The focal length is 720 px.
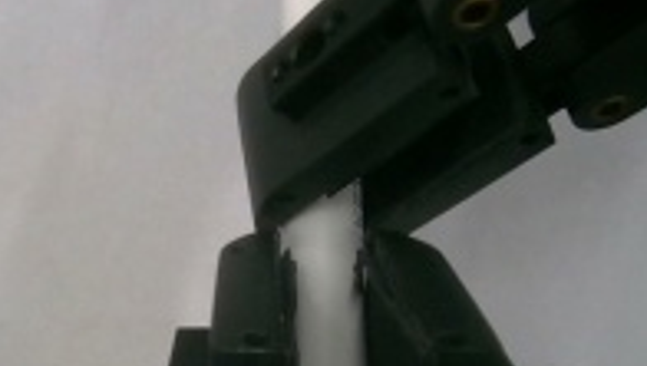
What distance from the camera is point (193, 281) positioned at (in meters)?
0.159

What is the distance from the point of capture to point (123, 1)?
0.174 meters

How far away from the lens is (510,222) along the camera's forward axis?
17.3 centimetres

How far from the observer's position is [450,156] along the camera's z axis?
113 mm

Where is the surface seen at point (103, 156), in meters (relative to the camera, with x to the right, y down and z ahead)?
(-0.051, -0.006, 0.163)

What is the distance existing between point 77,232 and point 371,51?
9.7cm

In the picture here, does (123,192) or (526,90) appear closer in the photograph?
(526,90)

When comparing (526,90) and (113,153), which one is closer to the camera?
(526,90)

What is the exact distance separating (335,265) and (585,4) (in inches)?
2.00

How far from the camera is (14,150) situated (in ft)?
0.528

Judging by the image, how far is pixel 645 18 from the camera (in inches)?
4.17

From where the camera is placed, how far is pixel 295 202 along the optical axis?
0.097 metres

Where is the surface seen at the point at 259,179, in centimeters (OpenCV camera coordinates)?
(-0.9, 0.0, 9.6)

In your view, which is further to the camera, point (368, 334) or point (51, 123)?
point (51, 123)

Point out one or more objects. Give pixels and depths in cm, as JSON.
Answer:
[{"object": "white pen", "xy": [321, 351], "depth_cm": 9.2}]

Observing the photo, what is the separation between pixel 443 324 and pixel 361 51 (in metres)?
0.033

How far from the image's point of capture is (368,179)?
10.2 centimetres

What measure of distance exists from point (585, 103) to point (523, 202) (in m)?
0.067
